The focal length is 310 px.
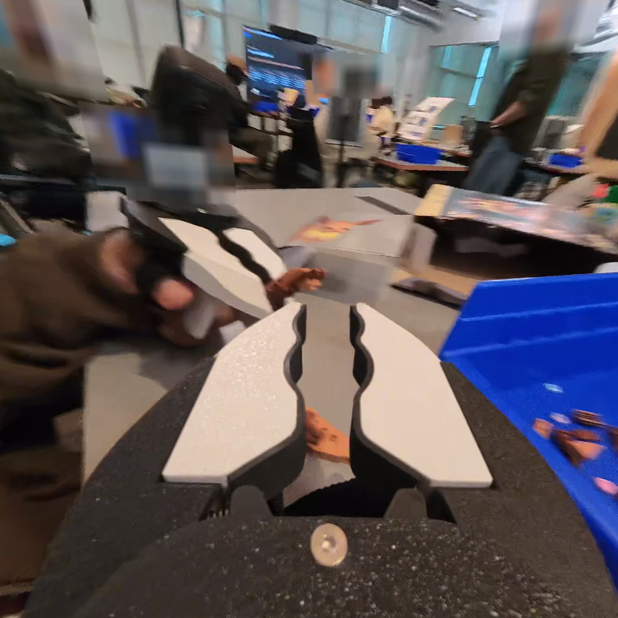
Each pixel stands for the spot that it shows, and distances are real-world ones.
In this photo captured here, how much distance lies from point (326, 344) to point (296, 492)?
141 mm

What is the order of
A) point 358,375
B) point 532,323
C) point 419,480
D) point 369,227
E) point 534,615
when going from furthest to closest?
point 369,227
point 532,323
point 358,375
point 419,480
point 534,615

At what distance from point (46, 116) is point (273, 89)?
460.8cm

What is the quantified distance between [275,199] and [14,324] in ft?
1.820

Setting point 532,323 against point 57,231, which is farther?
point 57,231

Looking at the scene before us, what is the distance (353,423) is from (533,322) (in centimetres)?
20.9

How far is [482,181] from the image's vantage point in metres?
2.074

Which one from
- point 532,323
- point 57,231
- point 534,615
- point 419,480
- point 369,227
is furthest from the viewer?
point 369,227

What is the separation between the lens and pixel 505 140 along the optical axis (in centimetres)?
195.1

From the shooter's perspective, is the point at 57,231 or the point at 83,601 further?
the point at 57,231

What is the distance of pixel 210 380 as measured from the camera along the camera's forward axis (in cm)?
8.7

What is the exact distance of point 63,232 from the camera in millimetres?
260

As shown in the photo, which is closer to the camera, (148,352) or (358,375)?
(358,375)

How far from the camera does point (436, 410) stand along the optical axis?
7.6 cm

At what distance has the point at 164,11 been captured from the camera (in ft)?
16.244

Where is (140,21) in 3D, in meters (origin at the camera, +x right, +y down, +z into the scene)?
(-2.370, -4.074, 4.906)

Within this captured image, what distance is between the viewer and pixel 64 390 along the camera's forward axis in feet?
0.904

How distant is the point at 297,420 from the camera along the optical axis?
0.074 metres

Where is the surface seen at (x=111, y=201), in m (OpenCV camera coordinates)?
(-0.336, -0.182, 0.578)

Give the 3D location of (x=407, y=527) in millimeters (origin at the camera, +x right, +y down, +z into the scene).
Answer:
(17, 37, 49)

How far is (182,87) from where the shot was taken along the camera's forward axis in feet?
0.660

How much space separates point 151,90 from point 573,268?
0.545m

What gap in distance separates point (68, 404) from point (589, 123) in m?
6.146
